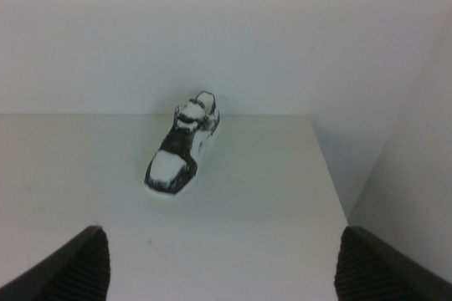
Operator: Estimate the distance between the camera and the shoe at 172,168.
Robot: Maybe 451 millimetres.
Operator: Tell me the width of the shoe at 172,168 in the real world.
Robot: Close to 50 millimetres.
